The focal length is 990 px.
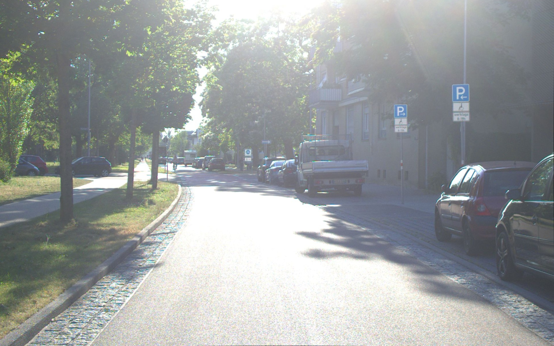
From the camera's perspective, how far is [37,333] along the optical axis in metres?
9.04

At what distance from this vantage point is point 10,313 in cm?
1005

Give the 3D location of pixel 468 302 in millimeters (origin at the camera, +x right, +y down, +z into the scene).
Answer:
(2190, 1495, 11212)

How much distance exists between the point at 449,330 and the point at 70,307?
3.97 metres

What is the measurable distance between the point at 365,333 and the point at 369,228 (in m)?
12.1

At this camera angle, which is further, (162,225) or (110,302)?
(162,225)

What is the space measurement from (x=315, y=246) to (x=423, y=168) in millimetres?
27364

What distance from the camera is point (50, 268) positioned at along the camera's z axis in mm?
13460

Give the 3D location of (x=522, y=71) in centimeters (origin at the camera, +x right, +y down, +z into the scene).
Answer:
(1000, -394, 3990)

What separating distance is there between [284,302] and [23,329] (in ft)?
9.90

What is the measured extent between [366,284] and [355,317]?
2599 mm

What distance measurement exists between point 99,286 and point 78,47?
572 cm

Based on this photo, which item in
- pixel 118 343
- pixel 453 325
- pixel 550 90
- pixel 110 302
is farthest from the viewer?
pixel 550 90

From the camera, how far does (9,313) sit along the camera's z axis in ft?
32.9

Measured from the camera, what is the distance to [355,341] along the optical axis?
28.9 feet

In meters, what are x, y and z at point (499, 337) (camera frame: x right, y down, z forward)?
(2.07, 1.54, 9.12)

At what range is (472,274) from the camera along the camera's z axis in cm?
1402

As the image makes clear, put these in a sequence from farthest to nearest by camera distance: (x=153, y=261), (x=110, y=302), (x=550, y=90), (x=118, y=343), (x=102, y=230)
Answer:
(x=550, y=90)
(x=102, y=230)
(x=153, y=261)
(x=110, y=302)
(x=118, y=343)

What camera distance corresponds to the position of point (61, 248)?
53.1 feet

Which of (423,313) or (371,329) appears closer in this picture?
(371,329)

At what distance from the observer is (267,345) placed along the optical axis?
863 cm

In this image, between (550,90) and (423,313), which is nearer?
(423,313)

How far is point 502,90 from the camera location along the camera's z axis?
1528 inches
